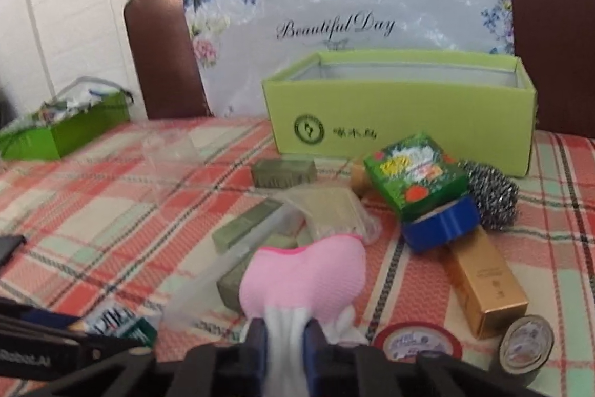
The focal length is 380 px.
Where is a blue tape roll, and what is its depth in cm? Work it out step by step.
Position in the image: (456, 218)
Endpoints: (434, 209), (449, 241)
Size in the image = √((449 − 434)² + (241 − 209)²) = 35 px
Real size ≈ 2.3 cm
Distance = focal length × real size / size in the image = 380 × 2.3 / 35 = 25.0 cm
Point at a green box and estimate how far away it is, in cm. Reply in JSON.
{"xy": [336, 102], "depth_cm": 36.5}
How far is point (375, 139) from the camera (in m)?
0.371
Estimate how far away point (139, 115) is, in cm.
73.7
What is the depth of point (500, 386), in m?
0.067
